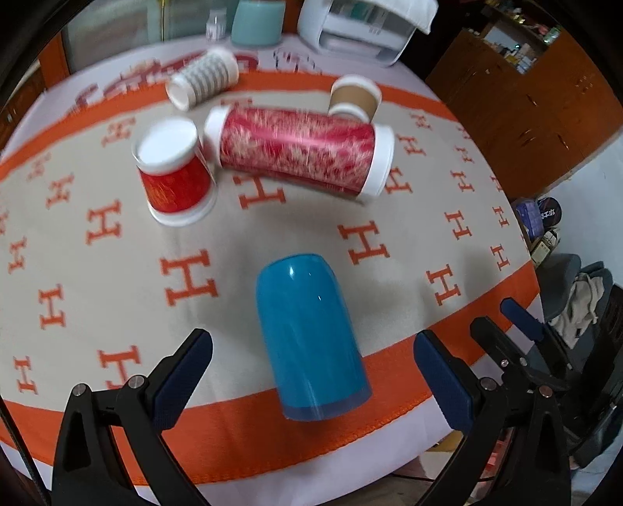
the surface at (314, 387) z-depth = 0.124 meters
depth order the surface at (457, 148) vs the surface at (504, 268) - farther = the surface at (457, 148)
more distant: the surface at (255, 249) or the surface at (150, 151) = the surface at (255, 249)
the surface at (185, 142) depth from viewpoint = 0.141 meters
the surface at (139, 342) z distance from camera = 0.157 meters
